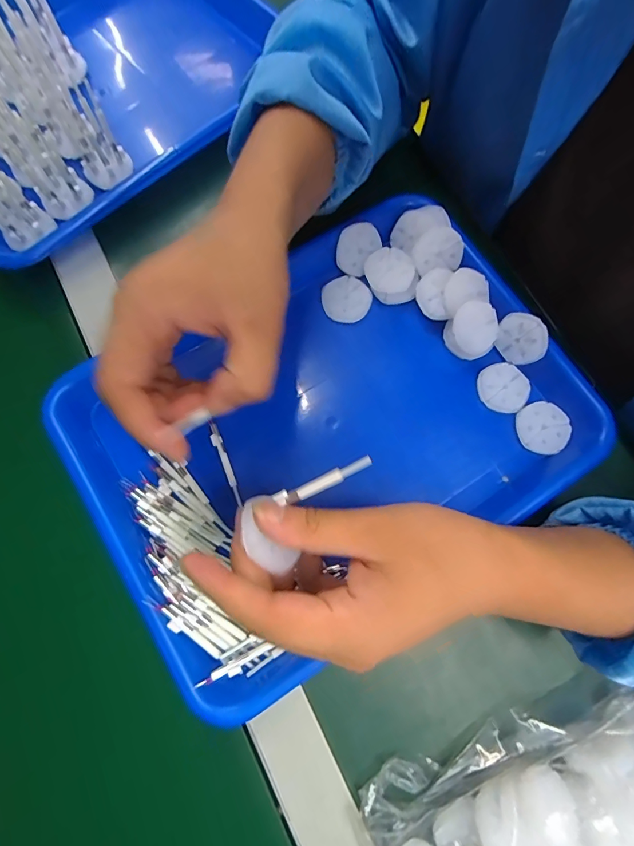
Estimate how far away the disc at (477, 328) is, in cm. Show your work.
Edge pixels: (475, 299), (475, 358)
Physical size ≈ 4.3 cm
Apparent size = 358 − 299 = 59 px
Focal length ≈ 420 px
Distance from the camera = focal length × physical size ÷ apparent size = 420 × 4.3 ÷ 59 = 30.6 cm
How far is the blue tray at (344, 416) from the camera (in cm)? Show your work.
Edge pixels: (153, 639), (556, 344)
Physical size ≈ 36.1 cm
Apparent size = √((556 − 153)² + (639 − 344)²) = 499 px
Distance from the camera = focal length × physical size ÷ apparent size = 420 × 36.1 ÷ 499 = 30.4 cm
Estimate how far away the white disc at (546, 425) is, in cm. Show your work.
Edge pixels: (515, 428), (572, 428)
Physical size ≈ 4.2 cm
Apparent size = 572 − 515 = 57 px
Distance from the camera = focal length × physical size ÷ apparent size = 420 × 4.2 ÷ 57 = 30.9 cm
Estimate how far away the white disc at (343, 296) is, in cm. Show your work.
Edge pixels: (320, 299), (372, 299)
Physical size ≈ 4.1 cm
Apparent size = 372 − 320 = 52 px
Distance from the camera = focal length × physical size ÷ apparent size = 420 × 4.1 ÷ 52 = 33.1 cm
